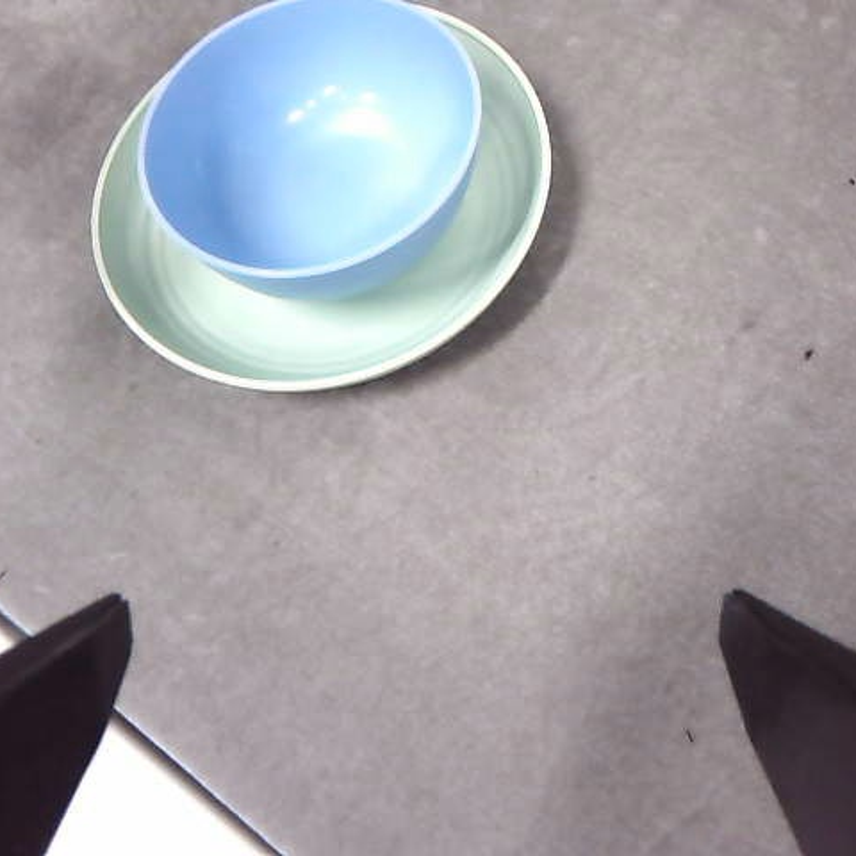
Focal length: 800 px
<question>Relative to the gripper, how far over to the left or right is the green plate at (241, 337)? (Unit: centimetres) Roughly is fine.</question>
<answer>Roughly 8 cm left for the green plate at (241, 337).</answer>
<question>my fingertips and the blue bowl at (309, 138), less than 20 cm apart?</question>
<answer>No.</answer>
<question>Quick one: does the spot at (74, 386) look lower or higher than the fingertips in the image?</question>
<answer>In the image, the spot at (74, 386) appears higher than the fingertips.</answer>
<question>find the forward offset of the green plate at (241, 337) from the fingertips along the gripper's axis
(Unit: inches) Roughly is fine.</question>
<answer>It's 9 in.</answer>
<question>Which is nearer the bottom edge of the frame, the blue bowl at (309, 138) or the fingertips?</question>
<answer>The fingertips are closer to the bottom edge than the blue bowl at (309, 138).</answer>
